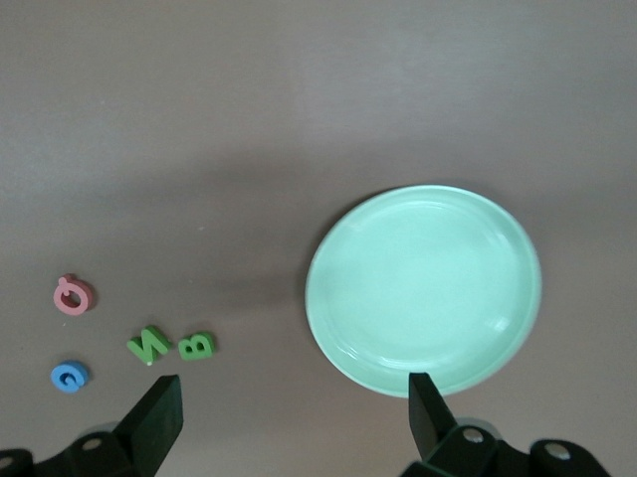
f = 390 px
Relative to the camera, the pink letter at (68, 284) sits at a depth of 351 mm.
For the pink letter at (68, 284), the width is 34 mm.
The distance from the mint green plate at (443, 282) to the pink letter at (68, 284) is 343 mm.
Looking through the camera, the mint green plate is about 349 mm away.
